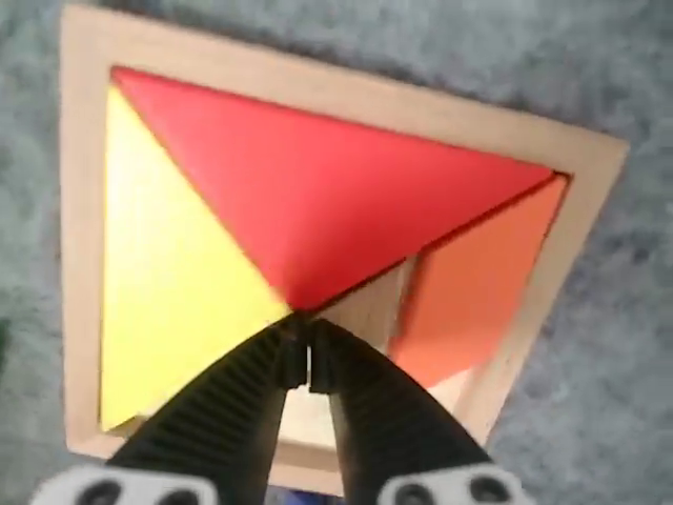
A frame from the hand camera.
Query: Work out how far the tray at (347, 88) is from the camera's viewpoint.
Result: roughly 4.3 inches
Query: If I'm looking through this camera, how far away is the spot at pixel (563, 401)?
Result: roughly 6.2 inches
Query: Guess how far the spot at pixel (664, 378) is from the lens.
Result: roughly 6.0 inches
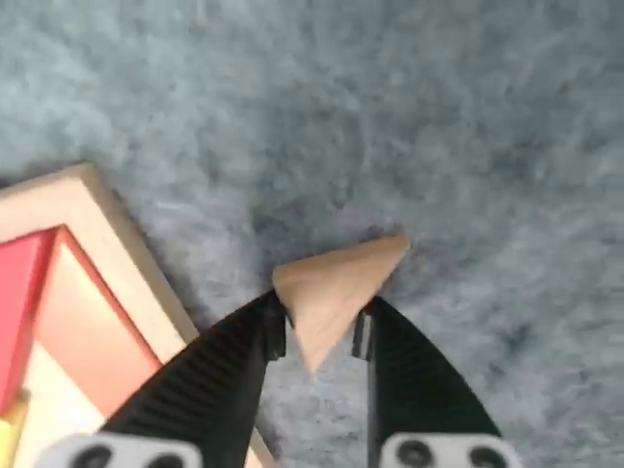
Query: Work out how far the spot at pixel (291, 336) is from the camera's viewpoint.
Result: roughly 5.6 inches
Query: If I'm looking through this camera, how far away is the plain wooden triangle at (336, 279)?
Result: roughly 4.5 inches
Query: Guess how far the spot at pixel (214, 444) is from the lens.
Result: roughly 3.1 inches
